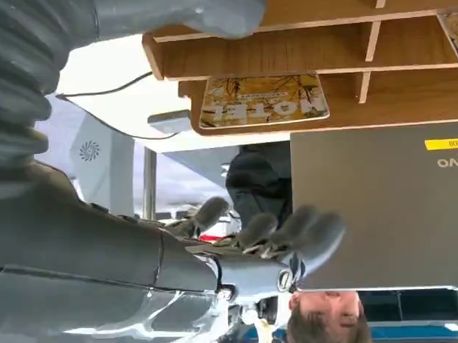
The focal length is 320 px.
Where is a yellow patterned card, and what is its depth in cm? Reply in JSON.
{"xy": [272, 99], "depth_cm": 14.0}
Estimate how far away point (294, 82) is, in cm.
14.8
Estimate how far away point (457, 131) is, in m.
0.33
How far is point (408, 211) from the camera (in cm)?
29.2
